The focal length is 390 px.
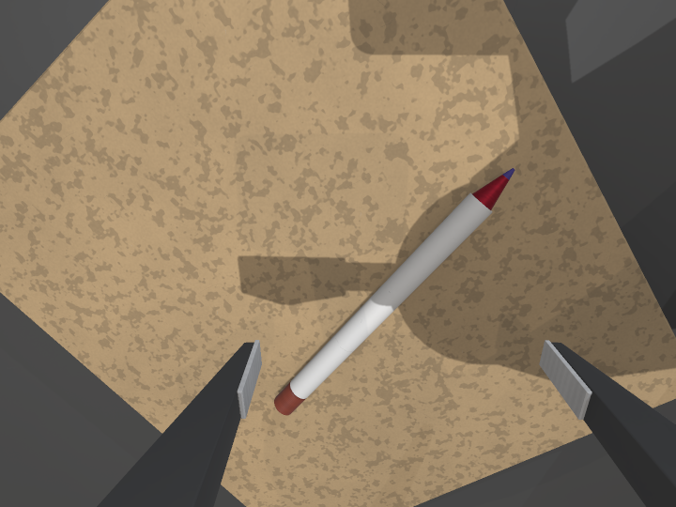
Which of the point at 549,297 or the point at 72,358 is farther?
the point at 72,358

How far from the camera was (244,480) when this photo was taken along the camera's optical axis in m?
0.17

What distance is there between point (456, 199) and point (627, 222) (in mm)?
71

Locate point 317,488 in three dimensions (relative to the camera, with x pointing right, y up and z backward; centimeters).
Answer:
(-0.9, -10.4, -17.2)

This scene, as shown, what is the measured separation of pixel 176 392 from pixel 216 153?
98 millimetres

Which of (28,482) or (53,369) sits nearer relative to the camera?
(53,369)

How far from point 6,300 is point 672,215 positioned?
0.875ft

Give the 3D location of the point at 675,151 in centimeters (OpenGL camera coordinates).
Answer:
(11.2, 3.4, -12.9)

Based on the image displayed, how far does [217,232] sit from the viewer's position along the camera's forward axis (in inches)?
5.02

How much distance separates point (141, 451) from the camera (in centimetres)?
20.0

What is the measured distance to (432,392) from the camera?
14.8cm

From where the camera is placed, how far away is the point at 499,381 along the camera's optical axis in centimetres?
14.4

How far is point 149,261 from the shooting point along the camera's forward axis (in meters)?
0.13

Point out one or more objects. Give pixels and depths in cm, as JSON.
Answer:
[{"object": "pen", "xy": [393, 292], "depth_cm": 12.3}, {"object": "box", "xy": [300, 214], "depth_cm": 12.3}]

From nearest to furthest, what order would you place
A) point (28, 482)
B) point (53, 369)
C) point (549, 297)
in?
point (549, 297), point (53, 369), point (28, 482)

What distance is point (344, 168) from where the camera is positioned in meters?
0.12

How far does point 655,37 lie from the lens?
0.12m

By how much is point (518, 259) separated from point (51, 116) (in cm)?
15.0
